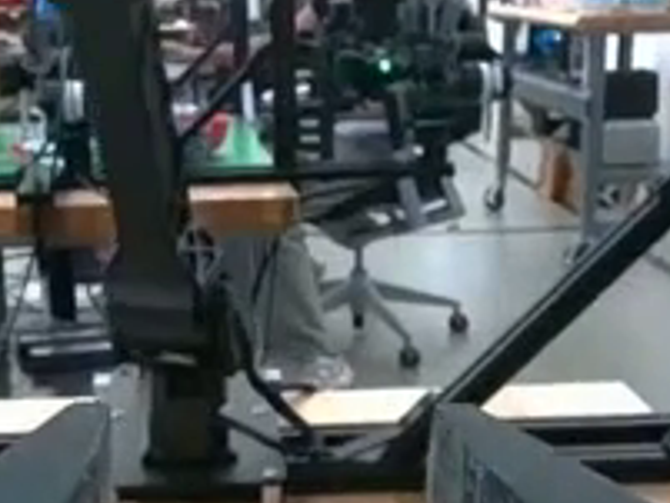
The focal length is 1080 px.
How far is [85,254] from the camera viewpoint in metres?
1.90

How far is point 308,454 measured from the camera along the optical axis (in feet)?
2.37

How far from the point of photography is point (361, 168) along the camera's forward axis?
72.15 inches

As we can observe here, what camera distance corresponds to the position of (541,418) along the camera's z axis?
0.80 meters

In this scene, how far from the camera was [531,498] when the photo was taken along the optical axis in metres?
0.08

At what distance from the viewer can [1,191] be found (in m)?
1.71

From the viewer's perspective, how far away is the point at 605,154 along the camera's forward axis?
3733 millimetres

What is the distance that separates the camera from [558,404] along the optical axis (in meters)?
0.83

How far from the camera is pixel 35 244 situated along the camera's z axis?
163.6cm

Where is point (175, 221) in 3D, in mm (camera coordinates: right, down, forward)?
(-97, -18, 640)
